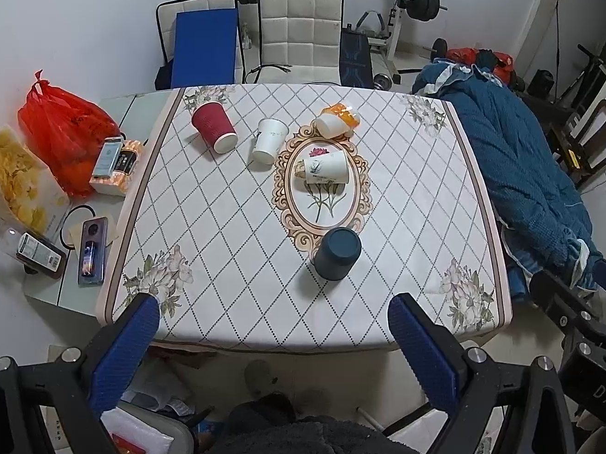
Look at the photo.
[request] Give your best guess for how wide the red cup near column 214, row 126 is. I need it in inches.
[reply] It measures about 3.0 in.
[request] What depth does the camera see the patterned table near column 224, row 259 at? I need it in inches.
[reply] The depth is 20.9 in.
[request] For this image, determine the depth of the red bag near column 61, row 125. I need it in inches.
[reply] The camera is 20.2 in from the red bag near column 61, row 125.
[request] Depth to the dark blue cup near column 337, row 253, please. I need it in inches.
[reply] It's 16.6 in away.
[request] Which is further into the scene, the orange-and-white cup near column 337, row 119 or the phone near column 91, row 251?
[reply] The more distant is the orange-and-white cup.
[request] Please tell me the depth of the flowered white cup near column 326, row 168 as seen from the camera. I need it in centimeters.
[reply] Depth: 55.5 cm.
